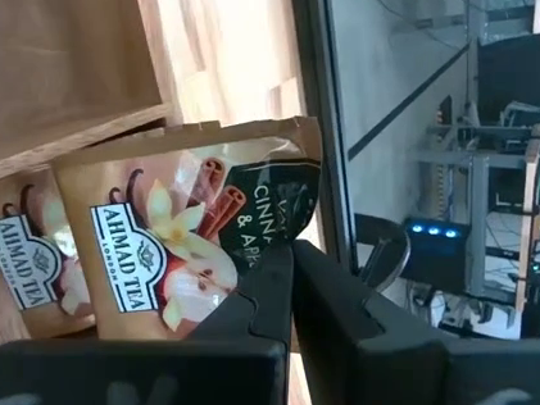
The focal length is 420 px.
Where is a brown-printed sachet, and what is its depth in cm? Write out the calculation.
Position in the image: (185, 199)
Edge pixels: (78, 249), (310, 215)
Size in the image = √((310 - 78)² + (249 - 215)²) = 234 px
Real size ≈ 6.4 cm
Distance = focal length · real size / size in the image = 420 · 6.4 / 234 = 11.5 cm
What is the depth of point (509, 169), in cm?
302.0
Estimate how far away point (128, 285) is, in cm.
11.6
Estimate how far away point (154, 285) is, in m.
0.115
